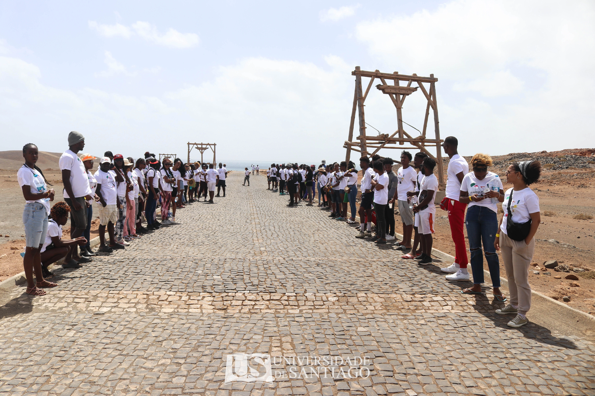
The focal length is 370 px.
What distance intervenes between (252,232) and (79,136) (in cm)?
505

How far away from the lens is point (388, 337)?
402 cm

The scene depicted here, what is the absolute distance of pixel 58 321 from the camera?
4.27m

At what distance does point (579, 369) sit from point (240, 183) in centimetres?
3338

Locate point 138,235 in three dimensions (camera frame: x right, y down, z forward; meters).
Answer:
(-4.06, 0.97, 9.38)

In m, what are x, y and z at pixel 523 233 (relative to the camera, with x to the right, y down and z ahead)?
(2.58, 0.40, 4.19)

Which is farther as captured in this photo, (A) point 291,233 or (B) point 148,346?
(A) point 291,233

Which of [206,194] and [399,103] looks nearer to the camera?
[399,103]

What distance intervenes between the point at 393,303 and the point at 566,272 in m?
4.94

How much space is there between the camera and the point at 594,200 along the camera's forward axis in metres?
20.6

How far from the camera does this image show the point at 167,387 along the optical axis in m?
3.06

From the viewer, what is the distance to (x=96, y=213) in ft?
50.5

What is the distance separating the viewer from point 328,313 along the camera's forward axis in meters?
4.64

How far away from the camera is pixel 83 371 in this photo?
10.8 ft

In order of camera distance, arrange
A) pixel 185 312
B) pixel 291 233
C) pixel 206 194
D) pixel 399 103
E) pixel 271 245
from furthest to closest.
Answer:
1. pixel 206 194
2. pixel 399 103
3. pixel 291 233
4. pixel 271 245
5. pixel 185 312

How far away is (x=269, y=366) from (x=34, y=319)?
2979 millimetres

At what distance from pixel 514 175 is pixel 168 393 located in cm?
431

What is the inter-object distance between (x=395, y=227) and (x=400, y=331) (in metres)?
8.94

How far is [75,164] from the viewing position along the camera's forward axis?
6215mm

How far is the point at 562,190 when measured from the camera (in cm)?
2439

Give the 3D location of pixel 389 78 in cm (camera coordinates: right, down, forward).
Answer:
(390, -510, 1560)

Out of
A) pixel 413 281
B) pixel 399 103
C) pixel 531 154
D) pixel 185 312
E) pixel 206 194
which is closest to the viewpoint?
pixel 185 312
